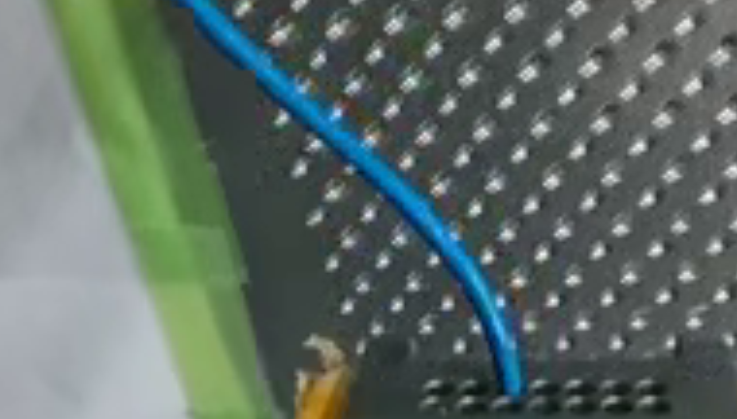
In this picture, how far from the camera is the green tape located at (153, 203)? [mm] around 445 millimetres
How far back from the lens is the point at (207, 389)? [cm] around 49 centimetres
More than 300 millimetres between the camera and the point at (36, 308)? yes
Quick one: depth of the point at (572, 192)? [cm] around 39 centimetres
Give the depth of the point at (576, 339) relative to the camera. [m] around 0.42 metres
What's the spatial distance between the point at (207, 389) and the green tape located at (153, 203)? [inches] around 4 inches
